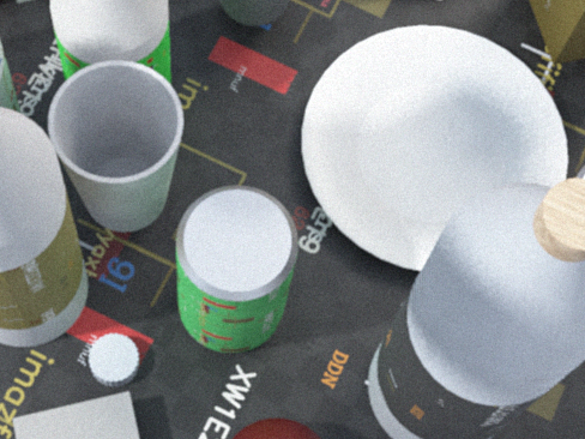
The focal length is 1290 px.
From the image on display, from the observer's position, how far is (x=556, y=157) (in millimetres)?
841

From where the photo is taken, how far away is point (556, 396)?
2.629 ft

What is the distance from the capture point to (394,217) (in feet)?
2.712

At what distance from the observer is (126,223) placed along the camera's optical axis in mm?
797

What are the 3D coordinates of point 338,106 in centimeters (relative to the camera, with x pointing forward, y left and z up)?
(84.5, -3.0, 7.5)

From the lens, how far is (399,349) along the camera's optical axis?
2.222ft

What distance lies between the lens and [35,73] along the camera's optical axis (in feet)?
2.788

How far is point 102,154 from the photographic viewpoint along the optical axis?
0.816 m

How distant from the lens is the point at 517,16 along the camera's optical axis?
89.1cm

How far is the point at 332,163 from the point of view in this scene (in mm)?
831

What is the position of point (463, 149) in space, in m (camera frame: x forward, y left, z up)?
(0.849, -0.113, 0.046)

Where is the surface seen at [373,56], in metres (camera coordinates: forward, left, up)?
(0.858, -0.054, 0.109)
